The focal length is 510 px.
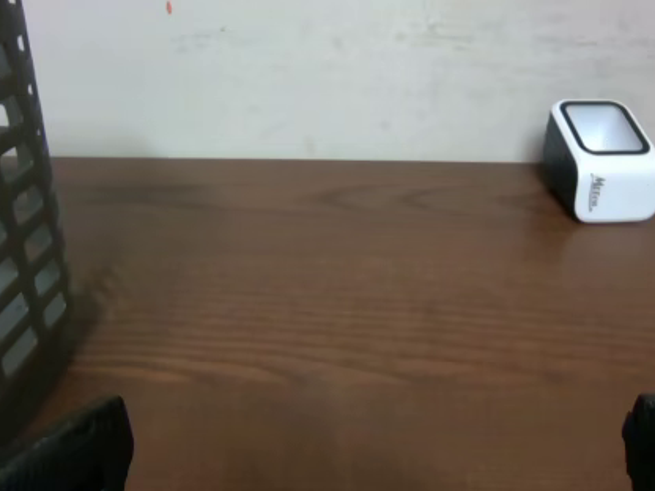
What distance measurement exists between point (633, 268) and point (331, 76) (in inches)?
14.47

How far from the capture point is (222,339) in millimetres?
363

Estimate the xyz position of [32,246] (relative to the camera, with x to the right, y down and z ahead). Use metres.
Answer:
(-0.154, 0.000, 0.282)

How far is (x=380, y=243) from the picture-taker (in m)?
0.463

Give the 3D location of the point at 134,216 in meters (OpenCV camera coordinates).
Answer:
(-0.187, -0.028, 0.517)

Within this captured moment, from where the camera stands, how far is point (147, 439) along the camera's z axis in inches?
11.62

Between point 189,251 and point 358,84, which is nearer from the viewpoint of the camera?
point 189,251

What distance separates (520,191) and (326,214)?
0.215 metres

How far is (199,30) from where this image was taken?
561mm

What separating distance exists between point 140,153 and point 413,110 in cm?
33.3

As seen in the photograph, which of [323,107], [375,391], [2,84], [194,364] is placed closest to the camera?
[2,84]

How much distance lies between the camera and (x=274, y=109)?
23.58 inches

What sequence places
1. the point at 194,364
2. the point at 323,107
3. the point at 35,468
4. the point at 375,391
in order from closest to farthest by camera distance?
the point at 35,468
the point at 375,391
the point at 194,364
the point at 323,107

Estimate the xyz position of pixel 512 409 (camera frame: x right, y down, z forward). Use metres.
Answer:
(0.112, 0.099, 0.298)

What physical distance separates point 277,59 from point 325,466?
1.447 feet

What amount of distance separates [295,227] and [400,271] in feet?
0.391

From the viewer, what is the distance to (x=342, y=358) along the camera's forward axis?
343 mm

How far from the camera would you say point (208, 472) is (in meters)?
0.275

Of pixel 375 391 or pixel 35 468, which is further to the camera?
pixel 375 391

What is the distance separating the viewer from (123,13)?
0.560 metres

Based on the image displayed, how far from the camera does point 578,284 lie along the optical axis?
39.9cm

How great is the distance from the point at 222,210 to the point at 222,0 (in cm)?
22.2

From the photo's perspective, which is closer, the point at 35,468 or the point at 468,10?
the point at 35,468
